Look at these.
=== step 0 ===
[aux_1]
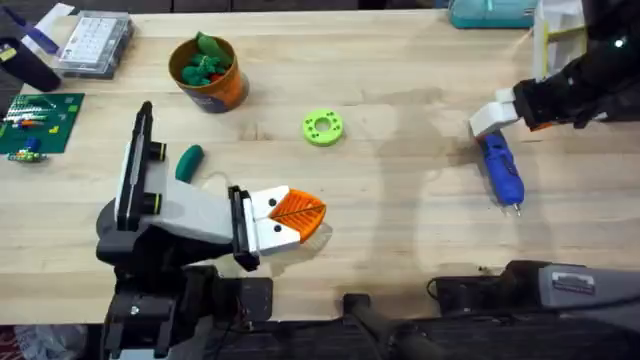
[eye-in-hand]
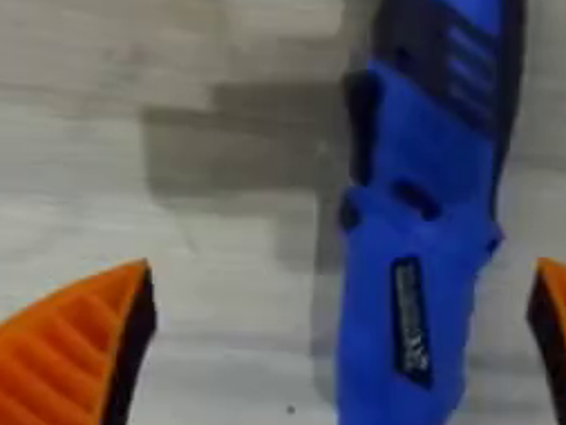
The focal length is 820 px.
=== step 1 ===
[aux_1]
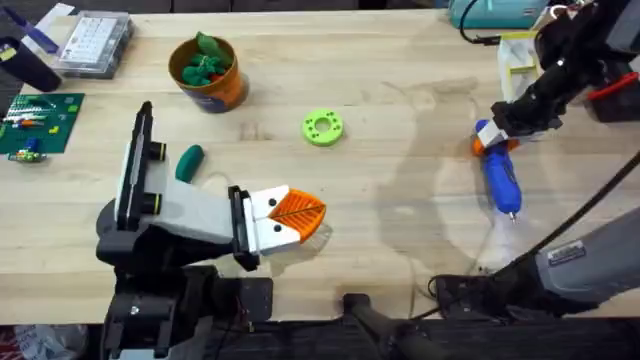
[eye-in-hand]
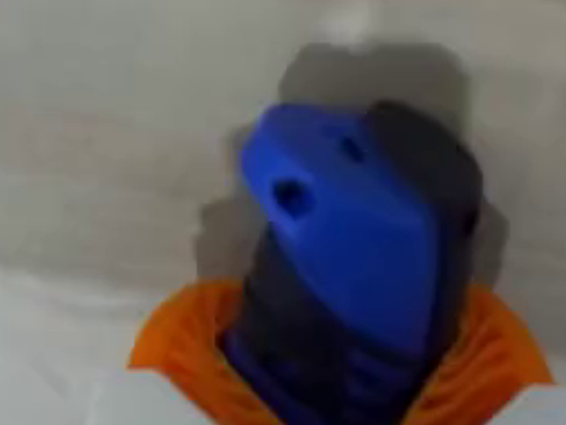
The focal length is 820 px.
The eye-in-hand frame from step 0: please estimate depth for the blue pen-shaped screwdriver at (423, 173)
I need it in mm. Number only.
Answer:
258
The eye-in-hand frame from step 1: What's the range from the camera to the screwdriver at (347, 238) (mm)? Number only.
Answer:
167
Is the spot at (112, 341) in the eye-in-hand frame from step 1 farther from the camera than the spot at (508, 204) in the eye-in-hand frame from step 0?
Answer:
No.
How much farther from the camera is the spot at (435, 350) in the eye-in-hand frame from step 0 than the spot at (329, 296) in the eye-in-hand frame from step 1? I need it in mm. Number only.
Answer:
109
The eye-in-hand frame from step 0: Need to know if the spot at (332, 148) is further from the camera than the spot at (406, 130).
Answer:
Yes.
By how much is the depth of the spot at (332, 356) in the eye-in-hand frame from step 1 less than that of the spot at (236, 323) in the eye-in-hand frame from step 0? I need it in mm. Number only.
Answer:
150
